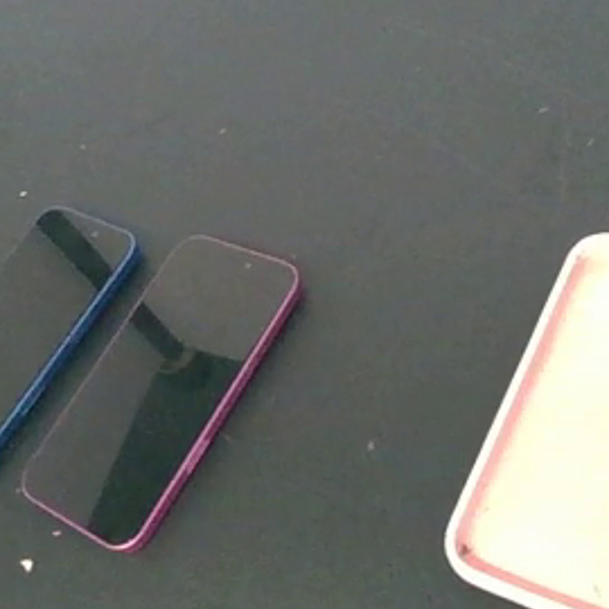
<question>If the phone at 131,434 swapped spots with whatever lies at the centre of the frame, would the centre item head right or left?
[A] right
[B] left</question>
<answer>[B] left</answer>
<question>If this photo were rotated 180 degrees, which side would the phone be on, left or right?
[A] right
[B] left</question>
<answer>[A] right</answer>
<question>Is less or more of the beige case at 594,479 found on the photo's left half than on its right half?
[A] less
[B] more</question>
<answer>[A] less</answer>
